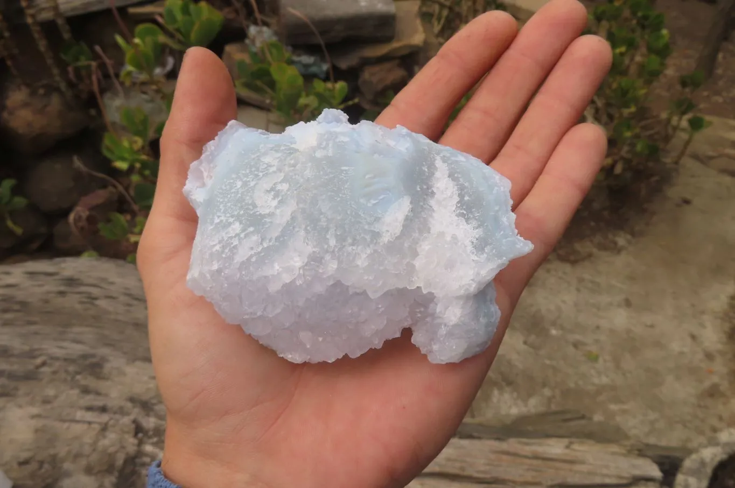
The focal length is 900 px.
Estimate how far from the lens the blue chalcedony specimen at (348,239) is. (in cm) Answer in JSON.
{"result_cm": 24.8}

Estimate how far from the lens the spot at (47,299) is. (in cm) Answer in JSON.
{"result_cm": 35.8}

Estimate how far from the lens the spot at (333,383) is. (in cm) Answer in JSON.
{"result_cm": 26.4}

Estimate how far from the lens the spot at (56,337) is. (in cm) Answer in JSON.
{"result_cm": 33.5}

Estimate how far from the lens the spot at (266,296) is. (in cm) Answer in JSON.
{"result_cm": 25.1}

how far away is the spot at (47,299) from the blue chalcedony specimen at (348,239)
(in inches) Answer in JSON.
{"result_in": 6.5}

